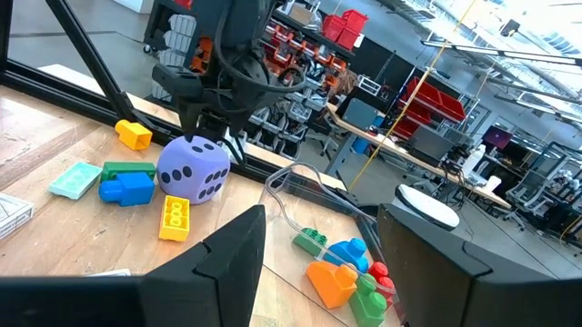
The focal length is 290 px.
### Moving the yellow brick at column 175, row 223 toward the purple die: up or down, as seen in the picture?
up

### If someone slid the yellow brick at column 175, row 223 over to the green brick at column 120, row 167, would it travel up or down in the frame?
up

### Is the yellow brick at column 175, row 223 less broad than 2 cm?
no

